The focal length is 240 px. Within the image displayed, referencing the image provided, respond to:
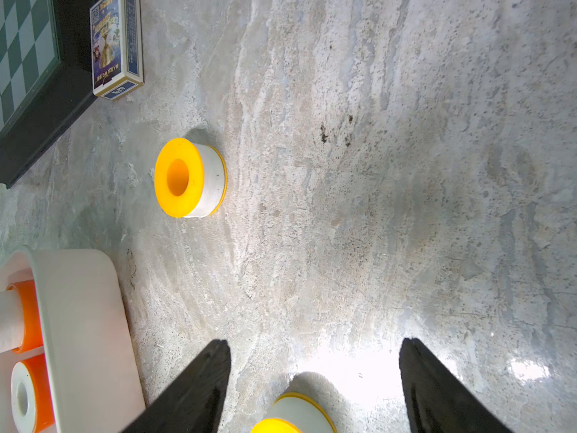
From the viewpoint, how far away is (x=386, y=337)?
0.439 feet

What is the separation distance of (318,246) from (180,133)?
0.158 m

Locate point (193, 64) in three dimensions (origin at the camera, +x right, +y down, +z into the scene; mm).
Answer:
(-79, -120, 213)

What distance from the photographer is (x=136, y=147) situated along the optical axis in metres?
0.259

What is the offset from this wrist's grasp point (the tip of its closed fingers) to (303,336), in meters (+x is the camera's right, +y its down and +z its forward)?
(0.001, 0.025, 0.067)

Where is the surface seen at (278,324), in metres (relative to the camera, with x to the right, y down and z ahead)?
(-0.006, 0.071, 0.173)

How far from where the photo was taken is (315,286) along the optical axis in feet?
0.514

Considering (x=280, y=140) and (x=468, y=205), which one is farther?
(x=280, y=140)

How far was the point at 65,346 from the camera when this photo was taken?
219mm

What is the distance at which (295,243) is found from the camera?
0.164 meters

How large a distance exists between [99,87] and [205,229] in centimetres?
18.7

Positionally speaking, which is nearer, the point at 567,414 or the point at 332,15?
the point at 567,414

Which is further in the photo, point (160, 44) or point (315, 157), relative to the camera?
point (160, 44)

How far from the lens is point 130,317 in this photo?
26.8cm

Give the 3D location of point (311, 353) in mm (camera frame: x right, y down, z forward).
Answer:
(16, 84, 159)

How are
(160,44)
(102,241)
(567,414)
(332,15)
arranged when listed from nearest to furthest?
(567,414) → (332,15) → (160,44) → (102,241)

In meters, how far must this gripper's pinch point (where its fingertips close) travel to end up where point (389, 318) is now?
0.061

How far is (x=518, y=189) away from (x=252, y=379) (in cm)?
19.8

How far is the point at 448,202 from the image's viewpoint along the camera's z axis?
11.6 cm

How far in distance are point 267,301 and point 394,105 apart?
144 millimetres

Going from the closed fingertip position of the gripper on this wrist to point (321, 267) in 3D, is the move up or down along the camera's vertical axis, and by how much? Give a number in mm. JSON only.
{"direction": "up", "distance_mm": 19}

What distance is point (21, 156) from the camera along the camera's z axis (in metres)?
0.385

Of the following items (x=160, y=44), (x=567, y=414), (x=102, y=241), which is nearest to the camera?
(x=567, y=414)

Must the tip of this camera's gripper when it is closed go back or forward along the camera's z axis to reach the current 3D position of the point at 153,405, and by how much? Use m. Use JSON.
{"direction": "back", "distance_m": 0.027}

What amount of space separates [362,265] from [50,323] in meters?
0.255

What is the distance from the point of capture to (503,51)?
10.3 cm

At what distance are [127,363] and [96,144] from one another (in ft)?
0.741
